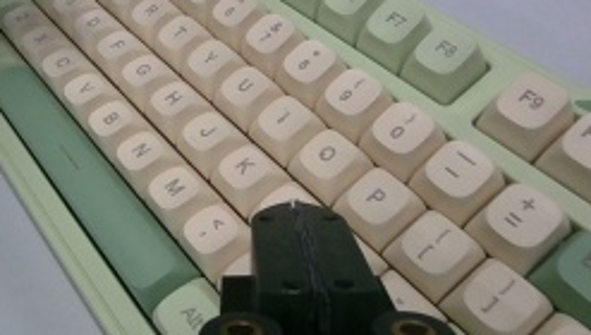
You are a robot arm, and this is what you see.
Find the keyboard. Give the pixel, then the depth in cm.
<305, 106>, 16.3 centimetres
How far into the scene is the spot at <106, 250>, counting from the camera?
Roughly 14.2 centimetres
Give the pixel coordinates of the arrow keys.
Not in frame
